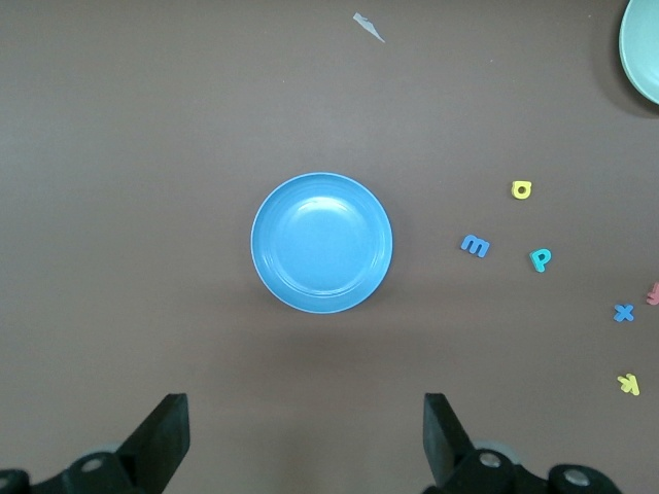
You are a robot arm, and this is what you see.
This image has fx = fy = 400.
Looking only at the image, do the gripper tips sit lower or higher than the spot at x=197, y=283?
The gripper tips are lower in the image.
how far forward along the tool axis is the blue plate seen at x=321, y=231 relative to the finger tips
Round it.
0.41 metres in the pointing direction.
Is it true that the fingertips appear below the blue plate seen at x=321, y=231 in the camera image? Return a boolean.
True.
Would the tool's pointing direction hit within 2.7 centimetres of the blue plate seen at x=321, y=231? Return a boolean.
False
